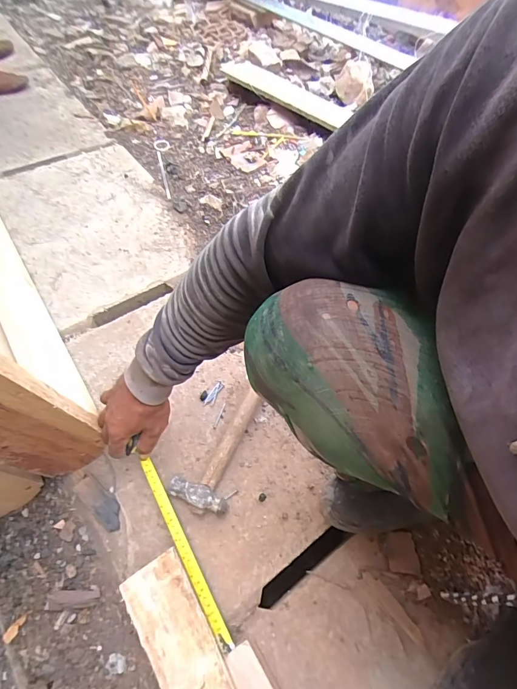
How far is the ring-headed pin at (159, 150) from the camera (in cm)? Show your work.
Endpoints: (156, 140), (170, 200)
Actual size ≈ 18.0 cm
Size in pixels = √((170 − 156)² + (200 − 140)²) = 62 px
Focal length ≈ 370 px
Distance from the camera = focal length × actual size ÷ size in pixels = 370 × 18.0 ÷ 62 = 107.4 cm
